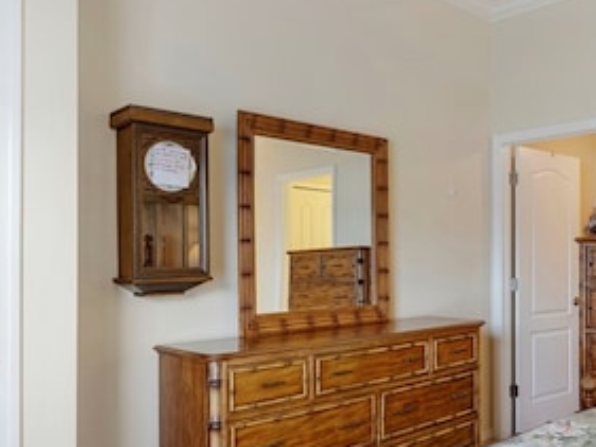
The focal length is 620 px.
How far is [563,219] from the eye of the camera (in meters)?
4.43

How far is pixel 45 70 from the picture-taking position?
7.32 ft

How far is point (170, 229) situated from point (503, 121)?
2476 mm

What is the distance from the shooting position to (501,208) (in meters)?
4.12

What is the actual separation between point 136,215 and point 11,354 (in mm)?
725

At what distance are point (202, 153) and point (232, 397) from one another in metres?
1.04

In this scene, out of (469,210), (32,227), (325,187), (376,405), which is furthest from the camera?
(469,210)

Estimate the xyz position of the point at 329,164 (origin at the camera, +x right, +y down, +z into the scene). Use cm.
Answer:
(19, -31, 337)

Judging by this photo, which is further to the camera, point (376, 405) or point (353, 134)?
point (353, 134)

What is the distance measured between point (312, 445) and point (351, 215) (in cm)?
132

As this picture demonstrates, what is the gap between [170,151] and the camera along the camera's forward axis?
8.95ft

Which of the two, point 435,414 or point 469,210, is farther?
point 469,210

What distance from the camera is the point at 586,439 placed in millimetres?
1650

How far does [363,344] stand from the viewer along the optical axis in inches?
109

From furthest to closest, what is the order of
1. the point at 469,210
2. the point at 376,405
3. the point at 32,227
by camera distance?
the point at 469,210 → the point at 376,405 → the point at 32,227

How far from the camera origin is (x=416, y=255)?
3.74 m

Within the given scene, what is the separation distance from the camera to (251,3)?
10.5 ft

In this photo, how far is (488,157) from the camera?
13.7 feet

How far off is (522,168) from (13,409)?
3.36 meters

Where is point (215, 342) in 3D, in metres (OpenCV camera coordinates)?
(-0.33, 0.52, 2.80)

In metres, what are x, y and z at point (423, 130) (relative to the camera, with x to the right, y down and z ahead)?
(0.80, -0.59, 3.84)

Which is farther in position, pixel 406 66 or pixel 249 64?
pixel 406 66

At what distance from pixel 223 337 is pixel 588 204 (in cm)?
337
